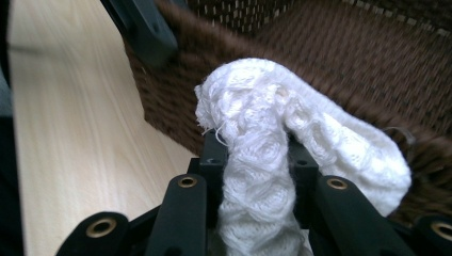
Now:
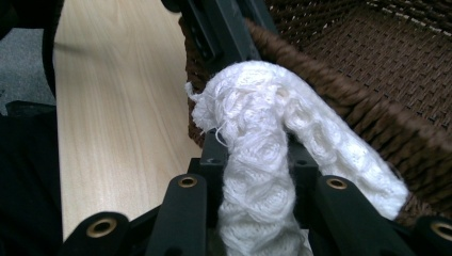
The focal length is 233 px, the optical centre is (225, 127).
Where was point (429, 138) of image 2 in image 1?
moved
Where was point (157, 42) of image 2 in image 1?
[114, 38]
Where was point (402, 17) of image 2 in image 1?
[348, 0]
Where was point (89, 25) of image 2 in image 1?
[44, 26]
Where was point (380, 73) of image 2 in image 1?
[327, 51]
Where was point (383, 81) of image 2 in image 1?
[330, 58]
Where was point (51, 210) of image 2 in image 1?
[19, 207]
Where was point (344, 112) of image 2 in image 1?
moved
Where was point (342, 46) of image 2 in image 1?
[293, 29]
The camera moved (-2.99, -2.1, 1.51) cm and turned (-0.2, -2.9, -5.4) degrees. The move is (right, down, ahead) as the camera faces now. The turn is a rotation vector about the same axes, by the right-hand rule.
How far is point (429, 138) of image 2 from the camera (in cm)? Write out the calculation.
Same point in image 1: it moved, so can't triangulate
Depth ~ 7.2 cm
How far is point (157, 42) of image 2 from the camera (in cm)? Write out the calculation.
Same point in image 1: (114, 38)
Lens distortion: small
Without the rotation = (114, 38) rotated by (0.2, 2.9, 5.4) degrees = (137, 30)
Shift in x = 137 - 157 = -20 px
Pixels from centre = 137 - 225 = -88 px
Depth = (focal length * move right - pixels from centre * move ahead) / shift = (233 * (-2.99) - (-88) * 1.51) / (-20) = (-696.67 - (-132.88)) / (-20) = -563.79 / (-20) = 28.2 cm
